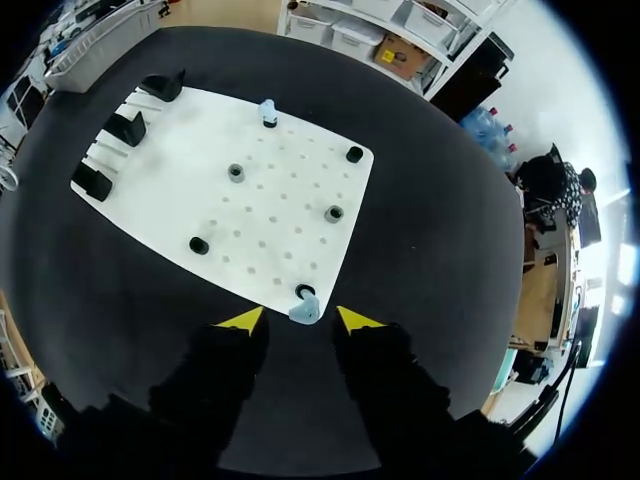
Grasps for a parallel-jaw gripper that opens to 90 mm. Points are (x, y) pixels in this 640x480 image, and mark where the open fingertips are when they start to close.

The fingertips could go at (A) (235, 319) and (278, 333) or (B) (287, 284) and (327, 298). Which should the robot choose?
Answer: B

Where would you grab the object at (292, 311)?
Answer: [[275, 289], [326, 311]]

